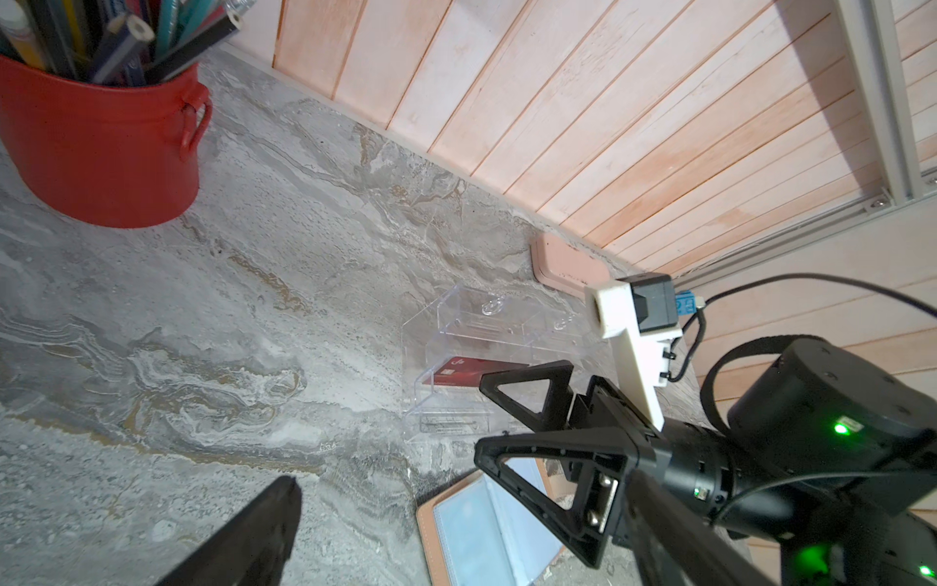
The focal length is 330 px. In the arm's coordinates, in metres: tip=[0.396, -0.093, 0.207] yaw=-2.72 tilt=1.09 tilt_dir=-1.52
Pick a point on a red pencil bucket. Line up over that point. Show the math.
Red pencil bucket: at (99, 145)
Going straight down, the gripper lands at: (308, 492)
Gap right in the image ≈ -0.150 m
Gap up in the image ≈ 0.146 m
Image right, in the arm's axes = (cos(yaw), sin(yaw)) = (cos(-2.72), sin(-2.72)) = (-0.912, -0.409)
Image up, in the arm's axes = (-sin(yaw), cos(yaw)) = (0.409, -0.912)
Move = gap right × image right + gap up × image up = -0.150 × (-0.912, -0.409) + 0.146 × (0.409, -0.912) = (0.197, -0.072) m
New position = tip + move = (0.396, -0.093) + (0.197, -0.072) = (0.593, -0.165) m
Length of the move = √(0.197² + (-0.072)²) = 0.210 m
Lined up before moving (within 0.02 m)? 0.210 ≥ 0.02, so no
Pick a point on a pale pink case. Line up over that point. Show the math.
Pale pink case: at (567, 269)
Going straight down, the gripper lands at: (308, 492)
Gap right in the image ≈ 0.295 m
Gap up in the image ≈ 0.264 m
Image right, in the arm's axes = (cos(yaw), sin(yaw)) = (cos(-2.72), sin(-2.72)) = (-0.912, -0.409)
Image up, in the arm's axes = (-sin(yaw), cos(yaw)) = (0.409, -0.912)
Move = gap right × image right + gap up × image up = 0.295 × (-0.912, -0.409) + 0.264 × (0.409, -0.912) = (-0.161, -0.361) m
New position = tip + move = (0.396, -0.093) + (-0.161, -0.361) = (0.235, -0.454) m
Length of the move = √((-0.161)² + (-0.361)²) = 0.395 m
Lined up before moving (within 0.02 m)? 0.395 ≥ 0.02, so no
